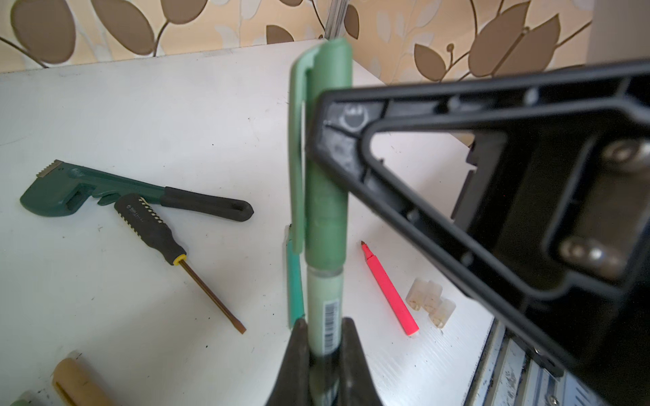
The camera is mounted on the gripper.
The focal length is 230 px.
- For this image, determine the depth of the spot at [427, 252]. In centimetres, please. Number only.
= 5.4
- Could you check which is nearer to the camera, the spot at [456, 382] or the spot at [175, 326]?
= spot at [175, 326]
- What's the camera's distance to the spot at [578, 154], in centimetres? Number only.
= 5.2
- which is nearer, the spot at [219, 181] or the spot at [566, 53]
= spot at [219, 181]
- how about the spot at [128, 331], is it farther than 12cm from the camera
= Yes.
